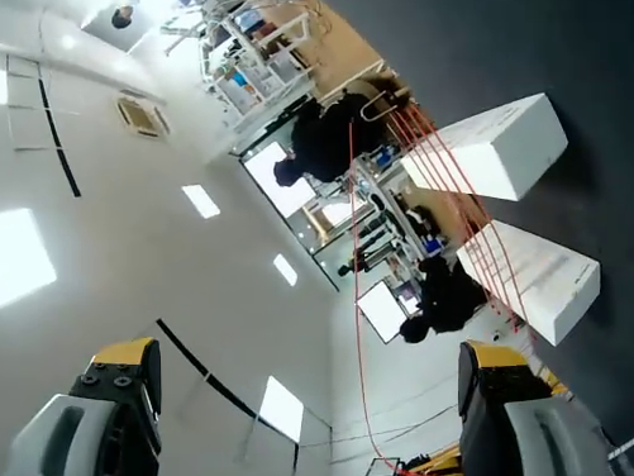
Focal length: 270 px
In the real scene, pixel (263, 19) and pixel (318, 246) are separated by 5.2 meters, point to point.
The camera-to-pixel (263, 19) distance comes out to 3.5 meters.
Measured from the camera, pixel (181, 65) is 3.9 meters away.
